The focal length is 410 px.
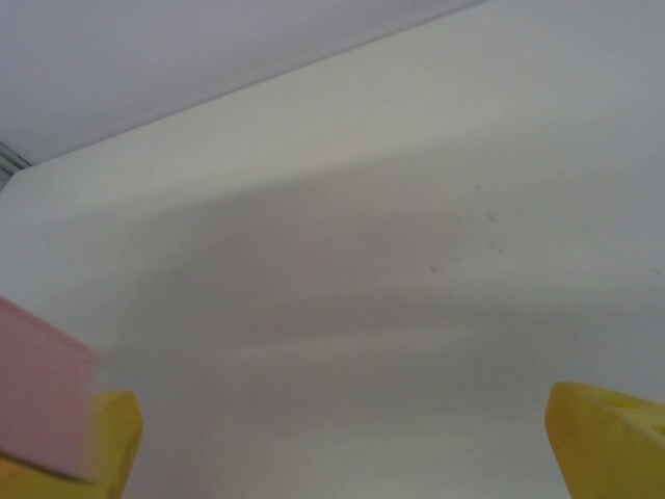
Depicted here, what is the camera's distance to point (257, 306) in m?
0.315

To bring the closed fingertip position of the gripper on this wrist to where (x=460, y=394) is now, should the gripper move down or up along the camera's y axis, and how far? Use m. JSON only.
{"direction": "down", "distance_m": 0.044}

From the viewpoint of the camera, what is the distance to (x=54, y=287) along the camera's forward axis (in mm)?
444

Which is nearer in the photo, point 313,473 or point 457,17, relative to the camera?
point 313,473

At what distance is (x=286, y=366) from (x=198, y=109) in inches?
16.43

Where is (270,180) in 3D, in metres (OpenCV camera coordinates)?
(-0.063, -0.068, 0.399)

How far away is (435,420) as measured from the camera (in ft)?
0.721

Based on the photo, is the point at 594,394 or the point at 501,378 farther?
the point at 501,378

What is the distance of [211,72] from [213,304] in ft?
1.191

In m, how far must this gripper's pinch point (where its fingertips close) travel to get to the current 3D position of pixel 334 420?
0.162

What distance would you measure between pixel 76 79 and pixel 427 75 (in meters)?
0.494

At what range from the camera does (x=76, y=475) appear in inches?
2.90

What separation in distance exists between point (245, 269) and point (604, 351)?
0.838 feet

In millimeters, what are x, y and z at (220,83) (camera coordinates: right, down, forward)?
(-158, -230, 560)

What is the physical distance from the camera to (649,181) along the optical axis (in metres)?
0.248

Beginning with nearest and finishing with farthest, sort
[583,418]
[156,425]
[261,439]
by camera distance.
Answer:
[583,418] → [261,439] → [156,425]

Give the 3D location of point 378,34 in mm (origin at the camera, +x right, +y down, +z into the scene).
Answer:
(54, -261, 491)

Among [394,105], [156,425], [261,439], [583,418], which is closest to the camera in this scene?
[583,418]

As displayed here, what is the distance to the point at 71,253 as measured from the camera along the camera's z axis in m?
0.471

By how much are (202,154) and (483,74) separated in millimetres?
317

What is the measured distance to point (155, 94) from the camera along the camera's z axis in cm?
58.1

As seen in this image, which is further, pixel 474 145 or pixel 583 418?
pixel 474 145

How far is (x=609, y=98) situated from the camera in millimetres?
296

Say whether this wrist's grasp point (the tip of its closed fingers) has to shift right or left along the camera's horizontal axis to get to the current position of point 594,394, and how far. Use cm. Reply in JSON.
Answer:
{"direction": "right", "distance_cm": 5.3}

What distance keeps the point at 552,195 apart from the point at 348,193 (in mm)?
154

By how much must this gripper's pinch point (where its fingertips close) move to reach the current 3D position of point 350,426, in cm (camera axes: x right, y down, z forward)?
(0.8, 6.8, 14.2)

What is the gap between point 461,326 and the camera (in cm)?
24.3
